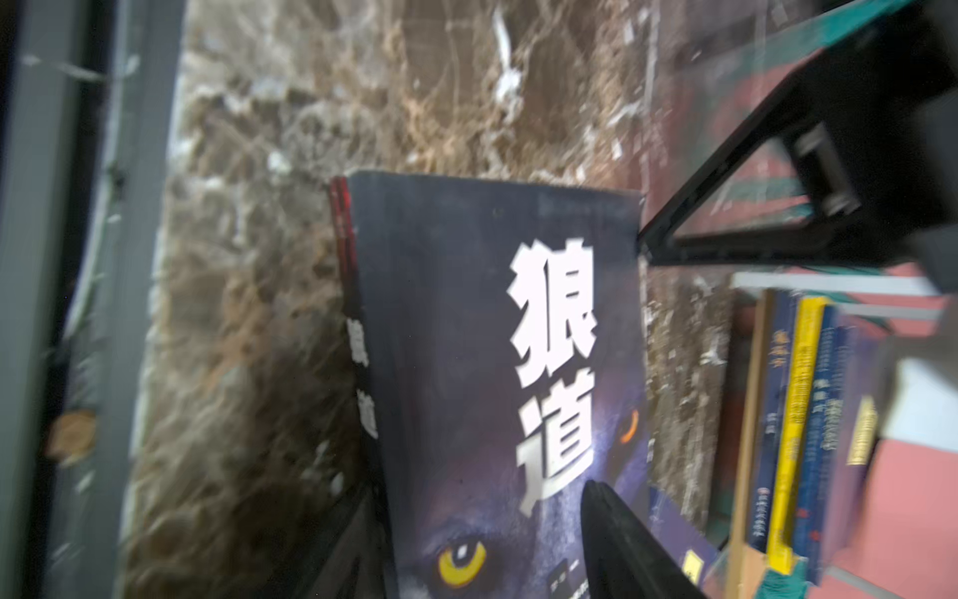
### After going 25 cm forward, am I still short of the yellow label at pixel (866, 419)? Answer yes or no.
no

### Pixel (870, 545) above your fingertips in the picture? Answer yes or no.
no

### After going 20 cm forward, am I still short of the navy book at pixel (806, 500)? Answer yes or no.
no

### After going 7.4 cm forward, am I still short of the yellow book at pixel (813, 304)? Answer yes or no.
yes

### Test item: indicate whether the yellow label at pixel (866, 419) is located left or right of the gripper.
right

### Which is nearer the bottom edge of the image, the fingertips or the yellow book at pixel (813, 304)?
the fingertips

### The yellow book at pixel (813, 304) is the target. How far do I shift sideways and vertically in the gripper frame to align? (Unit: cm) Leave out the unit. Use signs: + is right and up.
[+27.4, -2.9]

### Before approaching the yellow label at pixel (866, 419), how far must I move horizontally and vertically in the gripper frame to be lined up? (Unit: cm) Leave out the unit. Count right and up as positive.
[+35.8, -13.1]

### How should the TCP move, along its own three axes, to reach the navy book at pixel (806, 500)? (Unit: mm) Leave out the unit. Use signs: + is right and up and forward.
[+256, -149, +104]

